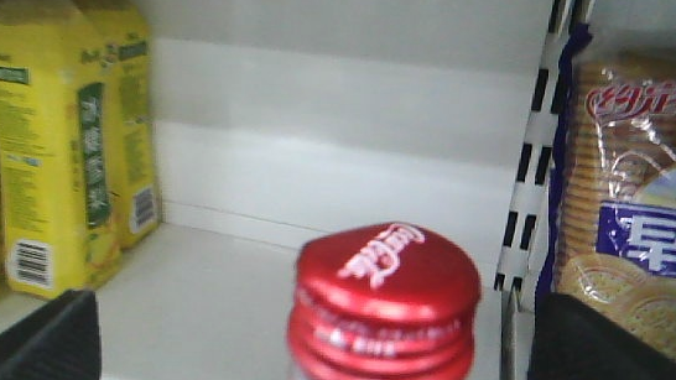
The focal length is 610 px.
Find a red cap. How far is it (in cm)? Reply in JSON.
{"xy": [385, 279], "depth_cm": 8.7}
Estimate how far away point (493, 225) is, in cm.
42.3
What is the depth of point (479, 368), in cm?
35.4
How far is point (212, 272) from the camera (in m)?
0.43
